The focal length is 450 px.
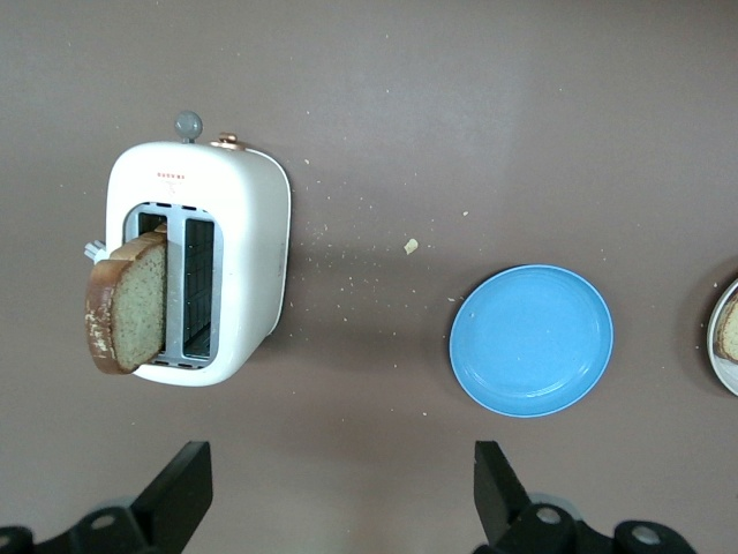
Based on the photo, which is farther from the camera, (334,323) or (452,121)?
(334,323)

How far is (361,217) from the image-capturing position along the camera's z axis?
53.3cm

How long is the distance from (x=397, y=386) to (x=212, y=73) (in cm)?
43.5

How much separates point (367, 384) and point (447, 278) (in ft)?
0.571

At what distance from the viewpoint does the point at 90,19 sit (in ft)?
1.602

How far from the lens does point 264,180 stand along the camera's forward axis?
43.0 cm

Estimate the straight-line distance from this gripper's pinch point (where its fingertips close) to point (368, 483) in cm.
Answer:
50.4

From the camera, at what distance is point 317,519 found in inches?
25.06

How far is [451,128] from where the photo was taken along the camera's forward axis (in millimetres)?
507

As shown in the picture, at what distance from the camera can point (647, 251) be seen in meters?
0.534

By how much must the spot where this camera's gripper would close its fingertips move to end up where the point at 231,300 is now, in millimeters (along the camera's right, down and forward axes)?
(-114, -46, 228)

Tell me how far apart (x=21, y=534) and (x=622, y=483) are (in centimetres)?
69.8

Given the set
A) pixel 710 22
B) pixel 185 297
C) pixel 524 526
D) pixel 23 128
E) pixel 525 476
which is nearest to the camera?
pixel 524 526

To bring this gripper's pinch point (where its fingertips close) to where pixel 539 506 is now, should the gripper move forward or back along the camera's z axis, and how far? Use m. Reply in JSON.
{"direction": "back", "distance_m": 0.052}

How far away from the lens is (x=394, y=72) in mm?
494

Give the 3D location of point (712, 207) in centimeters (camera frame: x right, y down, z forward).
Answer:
(39.8, -8.8, 51.9)

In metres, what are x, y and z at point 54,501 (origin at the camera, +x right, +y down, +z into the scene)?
(-0.460, 0.317, 0.641)

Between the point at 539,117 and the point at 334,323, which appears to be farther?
the point at 334,323

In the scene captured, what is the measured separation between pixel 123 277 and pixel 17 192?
1.089 ft

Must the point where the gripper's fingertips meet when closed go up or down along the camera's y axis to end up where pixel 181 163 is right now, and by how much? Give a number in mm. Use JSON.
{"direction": "up", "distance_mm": 161}

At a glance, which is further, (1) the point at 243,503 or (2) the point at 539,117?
(1) the point at 243,503

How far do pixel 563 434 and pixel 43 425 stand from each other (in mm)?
710

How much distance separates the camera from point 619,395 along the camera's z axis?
579 millimetres

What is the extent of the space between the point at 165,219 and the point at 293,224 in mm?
157

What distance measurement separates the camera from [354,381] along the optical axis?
0.584 metres

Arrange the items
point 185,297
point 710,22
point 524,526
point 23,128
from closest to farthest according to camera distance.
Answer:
point 524,526 < point 185,297 < point 710,22 < point 23,128

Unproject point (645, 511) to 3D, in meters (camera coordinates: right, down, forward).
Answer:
(0.381, 0.321, 0.619)
